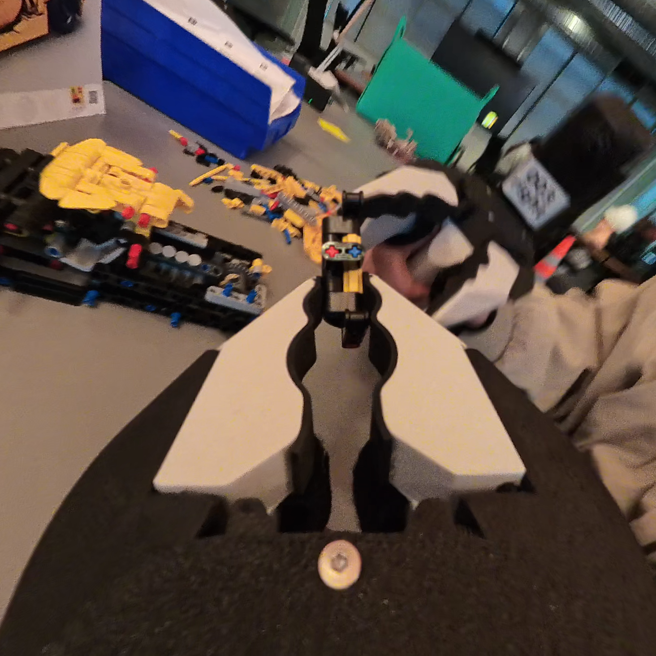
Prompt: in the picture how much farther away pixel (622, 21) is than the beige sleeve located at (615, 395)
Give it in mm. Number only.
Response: 3539

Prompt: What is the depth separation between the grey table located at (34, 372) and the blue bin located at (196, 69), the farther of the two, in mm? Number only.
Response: 231

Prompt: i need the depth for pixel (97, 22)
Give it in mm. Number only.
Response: 337

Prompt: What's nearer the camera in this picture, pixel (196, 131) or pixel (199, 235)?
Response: pixel (199, 235)

